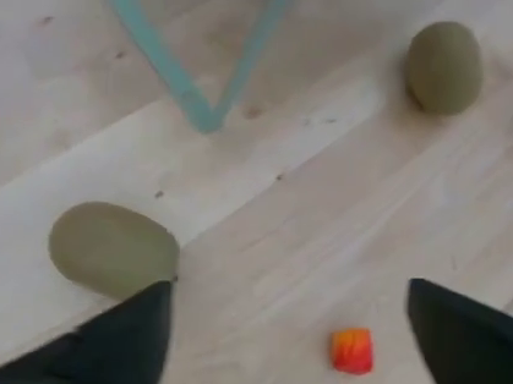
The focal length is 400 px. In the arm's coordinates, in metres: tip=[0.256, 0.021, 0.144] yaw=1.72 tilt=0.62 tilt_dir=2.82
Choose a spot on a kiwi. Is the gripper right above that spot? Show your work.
Kiwi: pixel (114, 250)
Spot straight below the gripper: (195, 298)
Offset right in the picture ~ -0.050 m
Offset up in the picture ~ 0.024 m
Picture right, in the arm's axes = (cos(yaw), sin(yaw)) = (cos(1.72), sin(1.72)) = (-0.149, 0.989)
Picture up, in the arm's axes = (-sin(yaw), cos(yaw)) = (-0.989, -0.149)
Move = offset right * picture right + offset up * picture up = -0.050 * (-0.149, 0.989) + 0.024 * (-0.989, -0.149) = (-0.016, -0.053) m
Target = tip + move = (0.256, 0.021) + (-0.016, -0.053) = (0.240, -0.032) m
Length of the move = sqrt((-0.016)**2 + (-0.053)**2) = 0.055 m
Lined up (within 0.02 m)? 0.055 >= 0.02, so no
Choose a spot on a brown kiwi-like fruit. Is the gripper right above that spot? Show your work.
Brown kiwi-like fruit: pixel (442, 56)
Spot straight below the gripper: (195, 298)
Offset right in the picture ~ 0.173 m
Offset up in the picture ~ 0.178 m
Picture right, in the arm's axes = (cos(yaw), sin(yaw)) = (cos(1.72), sin(1.72)) = (-0.149, 0.989)
Picture up, in the arm's axes = (-sin(yaw), cos(yaw)) = (-0.989, -0.149)
Move = offset right * picture right + offset up * picture up = 0.173 * (-0.149, 0.989) + 0.178 * (-0.989, -0.149) = (-0.202, 0.145) m
Target = tip + move = (0.256, 0.021) + (-0.202, 0.145) = (0.054, 0.166) m
Length of the move = sqrt((-0.202)**2 + 0.145**2) = 0.249 m
Lined up (within 0.02 m)? 0.249 >= 0.02, so no
